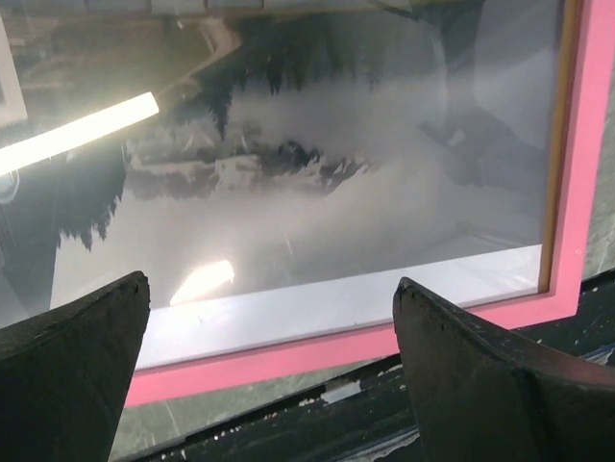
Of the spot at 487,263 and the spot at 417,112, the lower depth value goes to the spot at 417,112.
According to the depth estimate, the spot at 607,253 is 0.329 m from the camera.
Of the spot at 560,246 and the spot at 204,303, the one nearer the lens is the spot at 204,303.
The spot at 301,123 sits 0.242 m from the camera.
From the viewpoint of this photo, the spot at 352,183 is 0.260 m away.
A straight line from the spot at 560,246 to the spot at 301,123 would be 0.207 m long.
